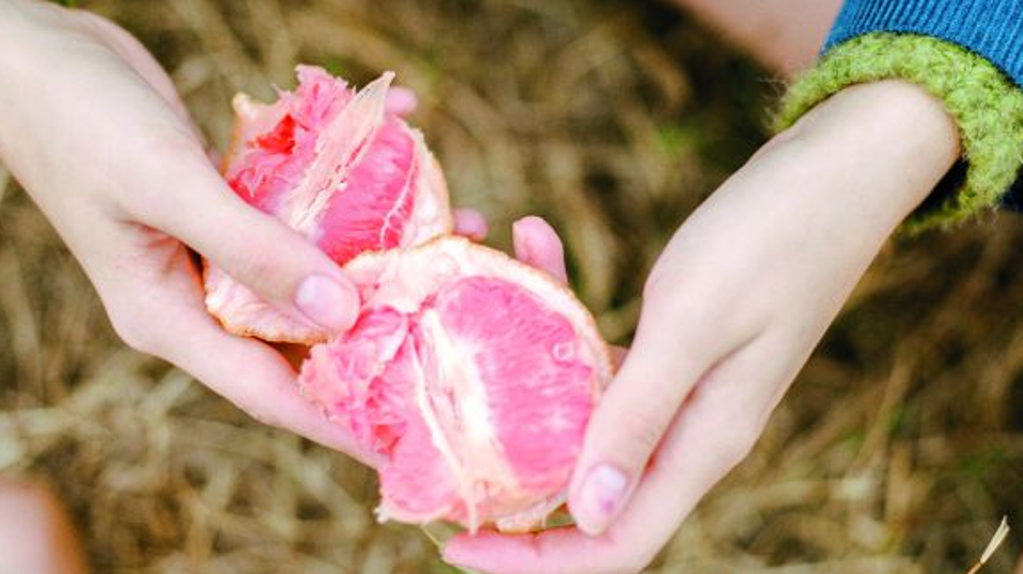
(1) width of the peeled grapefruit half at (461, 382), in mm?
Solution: 88
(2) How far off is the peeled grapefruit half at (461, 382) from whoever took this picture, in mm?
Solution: 668
